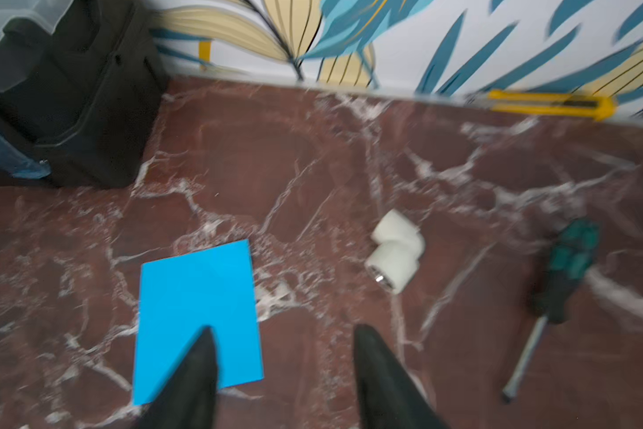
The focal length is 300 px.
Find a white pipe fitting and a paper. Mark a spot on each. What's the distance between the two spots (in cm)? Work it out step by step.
White pipe fitting: pixel (393, 262), depth ~ 27.0 cm
Paper: pixel (195, 288), depth ~ 30.9 cm
Gap in the image plane ~ 19.5 cm
Depth gap = 30.9 - 27.0 = 3.9 cm
Total distance = sqrt(gap in the image plane**2 + depth gap**2) = sqrt(19.5**2 + 3.9**2) = 19.9 cm
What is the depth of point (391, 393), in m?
0.066
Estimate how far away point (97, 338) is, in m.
0.296
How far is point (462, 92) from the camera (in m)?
0.411
